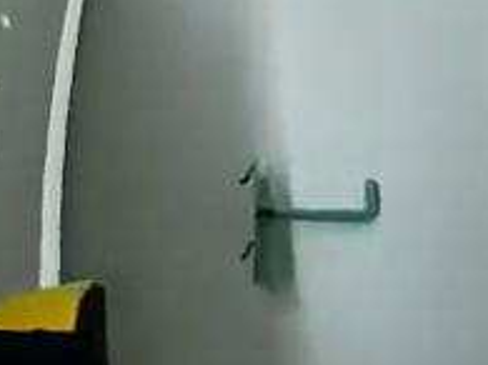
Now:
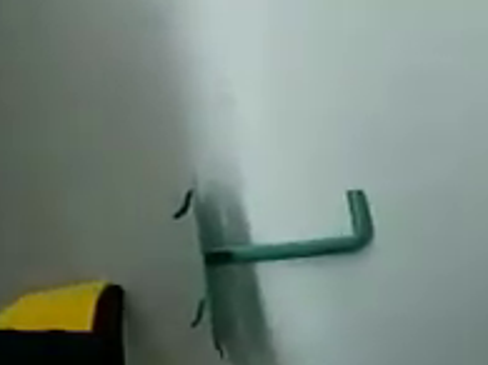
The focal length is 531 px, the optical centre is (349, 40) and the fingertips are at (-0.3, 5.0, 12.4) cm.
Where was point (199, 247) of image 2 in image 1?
[253, 205]
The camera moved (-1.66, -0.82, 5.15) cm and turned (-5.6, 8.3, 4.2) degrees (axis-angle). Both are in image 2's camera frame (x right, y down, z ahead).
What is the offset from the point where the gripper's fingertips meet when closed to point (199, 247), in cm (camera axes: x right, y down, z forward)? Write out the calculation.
Same point in image 1: (253, 205)
Lens distortion: too large to triangulate
Estimated depth ~ 12.3 cm
Right of the camera ~ -3.8 cm
Down from the camera ~ 5.2 cm
From the fingertips = (right, down, depth) - fingertips = (-3.8, 5.2, 12.3) - (-0.3, 5.0, 12.4) = (-3.5, 0.2, -0.1) cm
Between the fingers? maybe
